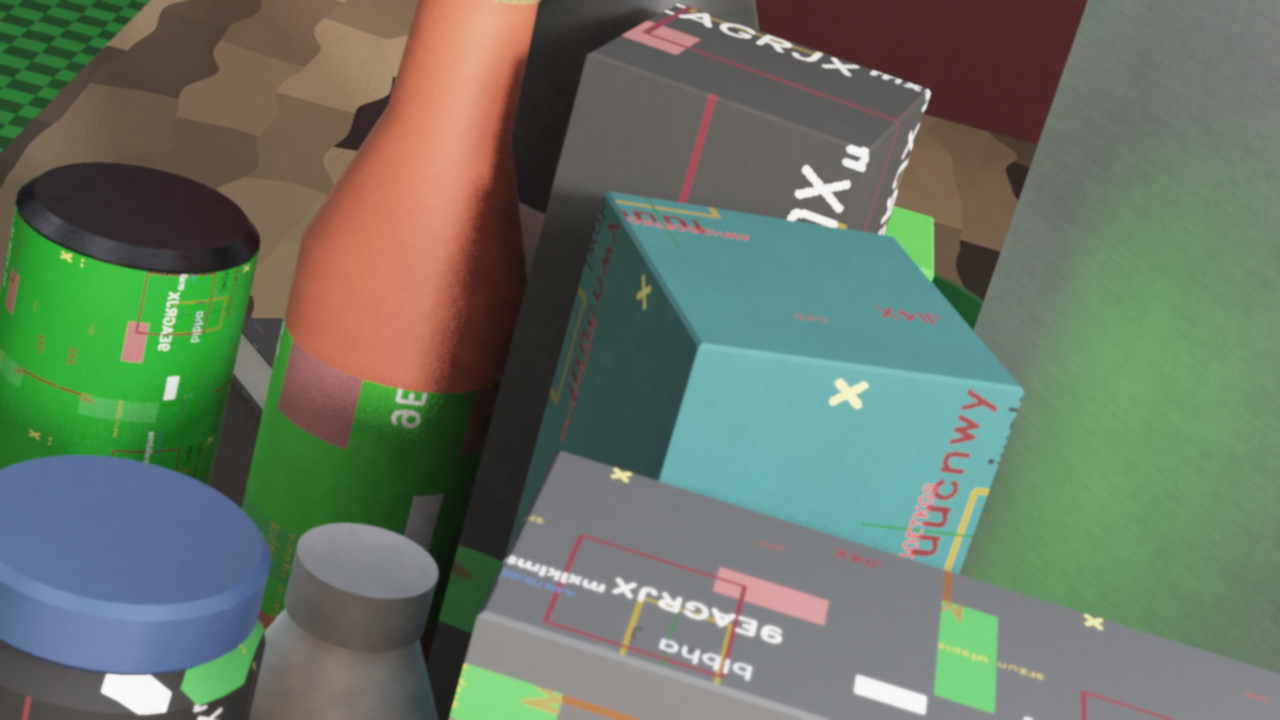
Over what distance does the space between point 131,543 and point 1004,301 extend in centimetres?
31.5

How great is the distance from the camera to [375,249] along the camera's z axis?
0.586 m

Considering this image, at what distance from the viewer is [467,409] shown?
60.8cm

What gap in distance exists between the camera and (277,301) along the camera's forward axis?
0.911 m

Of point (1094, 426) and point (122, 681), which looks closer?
point (122, 681)

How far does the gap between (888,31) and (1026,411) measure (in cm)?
74.4

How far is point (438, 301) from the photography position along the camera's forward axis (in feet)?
1.928

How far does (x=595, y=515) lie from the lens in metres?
0.393

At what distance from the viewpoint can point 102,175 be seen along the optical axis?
653mm

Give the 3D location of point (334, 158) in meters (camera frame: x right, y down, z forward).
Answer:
(-0.138, -0.091, 1.070)

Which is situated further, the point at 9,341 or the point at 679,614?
the point at 9,341

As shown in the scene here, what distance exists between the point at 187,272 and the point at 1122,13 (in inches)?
10.18

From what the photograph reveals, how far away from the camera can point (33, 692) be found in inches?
16.51

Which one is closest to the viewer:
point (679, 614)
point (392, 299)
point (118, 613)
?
point (679, 614)

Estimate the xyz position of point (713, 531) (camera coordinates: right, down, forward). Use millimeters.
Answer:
(12, 29, 399)

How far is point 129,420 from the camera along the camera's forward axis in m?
0.633

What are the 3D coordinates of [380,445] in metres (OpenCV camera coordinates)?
(-0.066, 0.022, 0.601)

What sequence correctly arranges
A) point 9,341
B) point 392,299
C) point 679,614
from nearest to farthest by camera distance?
point 679,614
point 392,299
point 9,341

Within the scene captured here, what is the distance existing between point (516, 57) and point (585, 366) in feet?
0.372

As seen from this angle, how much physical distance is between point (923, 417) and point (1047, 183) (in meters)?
0.220

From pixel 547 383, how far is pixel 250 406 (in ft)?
0.938

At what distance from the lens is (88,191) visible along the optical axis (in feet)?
2.101
